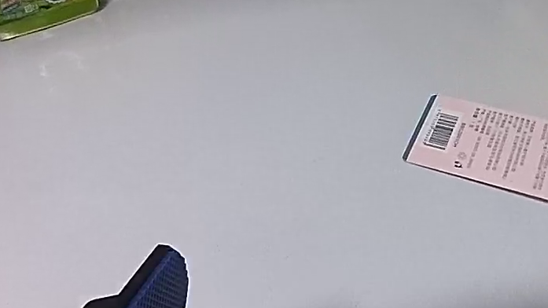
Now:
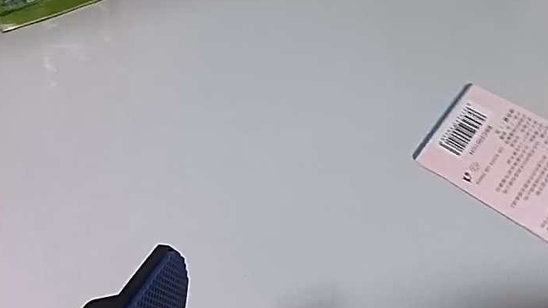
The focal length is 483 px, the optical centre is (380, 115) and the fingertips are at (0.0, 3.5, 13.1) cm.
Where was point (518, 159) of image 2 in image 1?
[496, 143]
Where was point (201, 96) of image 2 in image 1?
[198, 102]
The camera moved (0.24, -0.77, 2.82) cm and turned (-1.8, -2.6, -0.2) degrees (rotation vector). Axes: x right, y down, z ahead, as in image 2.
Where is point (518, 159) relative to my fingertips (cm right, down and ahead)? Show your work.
Same point in image 1: (496, 143)
Lens distortion: too large to triangulate
Depth ≈ 24.1 cm
Right of the camera ≈ 7.1 cm
Down from the camera ≈ 2.3 cm
Offset = (right, down, depth) − fingertips = (7.1, 2.3, 24.1) − (0.0, 3.5, 13.1) = (7.1, -1.2, 11.0) cm
Between the fingers? no
